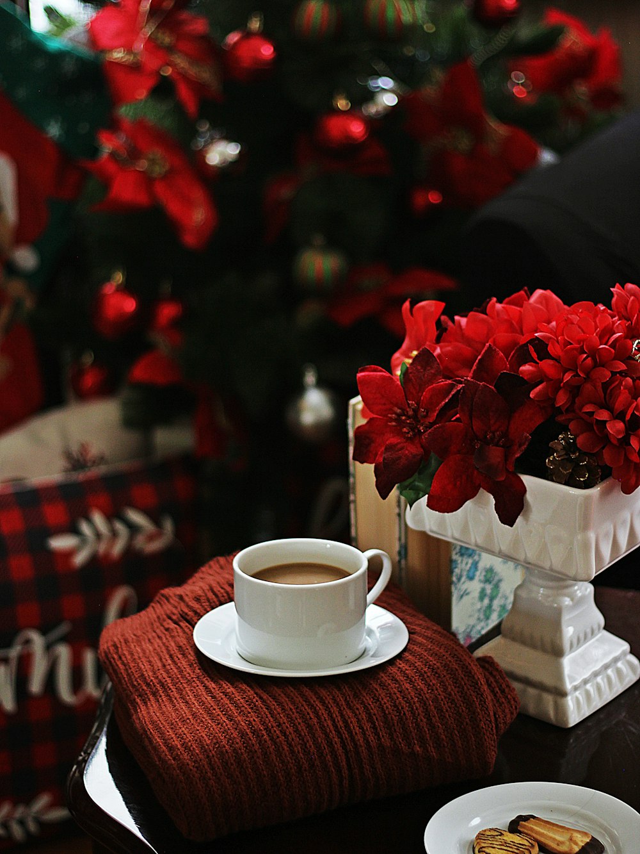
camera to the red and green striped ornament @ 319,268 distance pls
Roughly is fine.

153 centimetres

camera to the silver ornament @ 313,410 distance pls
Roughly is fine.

158 centimetres

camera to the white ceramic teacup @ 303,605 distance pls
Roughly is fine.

98 centimetres

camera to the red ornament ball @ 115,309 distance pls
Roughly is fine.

164 centimetres

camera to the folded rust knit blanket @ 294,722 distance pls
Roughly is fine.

96 centimetres

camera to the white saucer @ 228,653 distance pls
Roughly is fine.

101 centimetres

